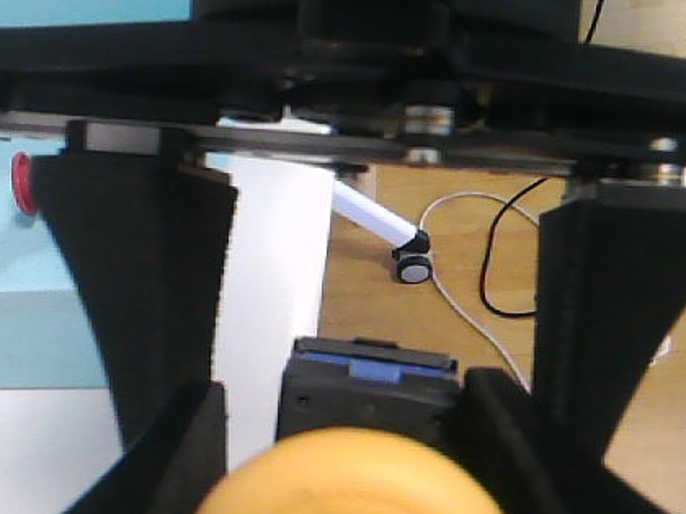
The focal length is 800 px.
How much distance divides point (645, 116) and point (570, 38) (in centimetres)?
1.6

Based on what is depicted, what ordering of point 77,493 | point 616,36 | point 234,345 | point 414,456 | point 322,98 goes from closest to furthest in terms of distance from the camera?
point 414,456, point 322,98, point 77,493, point 234,345, point 616,36

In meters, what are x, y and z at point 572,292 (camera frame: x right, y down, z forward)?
(0.039, 0.006, 0.135)

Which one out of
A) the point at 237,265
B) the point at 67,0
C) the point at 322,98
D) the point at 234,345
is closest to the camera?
the point at 322,98

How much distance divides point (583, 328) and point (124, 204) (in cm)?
7.9

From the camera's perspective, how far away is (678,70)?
0.353ft

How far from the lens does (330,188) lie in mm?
482

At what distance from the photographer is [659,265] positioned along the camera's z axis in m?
0.129

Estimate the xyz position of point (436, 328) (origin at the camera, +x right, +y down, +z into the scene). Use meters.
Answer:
(0.150, 0.115, 1.284)

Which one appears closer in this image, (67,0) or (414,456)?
(414,456)

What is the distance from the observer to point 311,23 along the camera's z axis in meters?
0.101

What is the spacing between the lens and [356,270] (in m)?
1.374

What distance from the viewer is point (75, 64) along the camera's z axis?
0.117m

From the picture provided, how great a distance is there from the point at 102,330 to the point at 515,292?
119.5cm

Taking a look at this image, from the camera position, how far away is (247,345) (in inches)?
16.54

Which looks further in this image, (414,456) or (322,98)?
(322,98)

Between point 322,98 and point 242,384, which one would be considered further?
point 242,384

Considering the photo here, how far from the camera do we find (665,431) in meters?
1.122

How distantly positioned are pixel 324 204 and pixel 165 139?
1.132 ft

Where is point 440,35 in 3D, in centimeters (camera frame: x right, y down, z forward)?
(1.2, -2.8, 10.0)

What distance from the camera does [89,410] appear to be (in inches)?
16.18

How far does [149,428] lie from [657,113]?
82 millimetres

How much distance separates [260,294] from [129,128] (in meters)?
0.313
